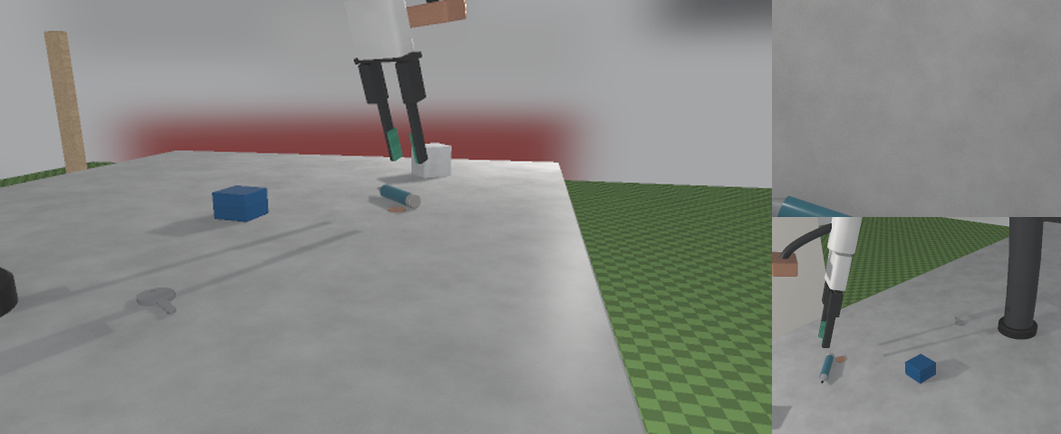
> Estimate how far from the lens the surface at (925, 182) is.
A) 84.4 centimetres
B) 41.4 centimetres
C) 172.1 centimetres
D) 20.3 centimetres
D
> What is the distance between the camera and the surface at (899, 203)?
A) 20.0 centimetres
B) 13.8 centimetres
A
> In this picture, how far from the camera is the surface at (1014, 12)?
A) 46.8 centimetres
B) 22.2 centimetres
B
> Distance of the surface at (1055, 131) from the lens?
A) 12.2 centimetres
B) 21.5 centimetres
B
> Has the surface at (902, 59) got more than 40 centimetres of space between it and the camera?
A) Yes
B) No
B
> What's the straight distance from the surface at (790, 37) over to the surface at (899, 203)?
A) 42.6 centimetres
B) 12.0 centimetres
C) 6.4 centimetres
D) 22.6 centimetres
B
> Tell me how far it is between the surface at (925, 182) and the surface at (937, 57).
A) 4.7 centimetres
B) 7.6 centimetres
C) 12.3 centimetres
B
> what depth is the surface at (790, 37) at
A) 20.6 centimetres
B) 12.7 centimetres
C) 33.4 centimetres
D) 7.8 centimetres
A
